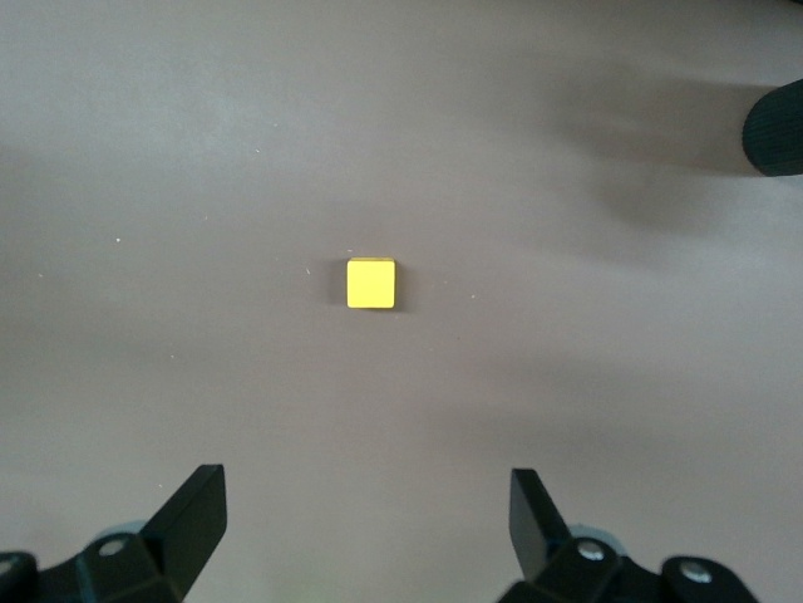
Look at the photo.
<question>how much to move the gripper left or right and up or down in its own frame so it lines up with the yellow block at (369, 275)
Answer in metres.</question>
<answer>To center the yellow block at (369, 275) on the tool axis, the gripper moves 0.023 m left and 0.048 m up.</answer>
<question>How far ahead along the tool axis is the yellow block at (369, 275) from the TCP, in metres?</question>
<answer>Moving straight along its axis, the tool tip reaches the level of the yellow block at (369, 275) after 0.358 m.</answer>
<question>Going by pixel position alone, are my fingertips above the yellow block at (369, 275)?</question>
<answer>No.</answer>
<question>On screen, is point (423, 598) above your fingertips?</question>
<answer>No.</answer>
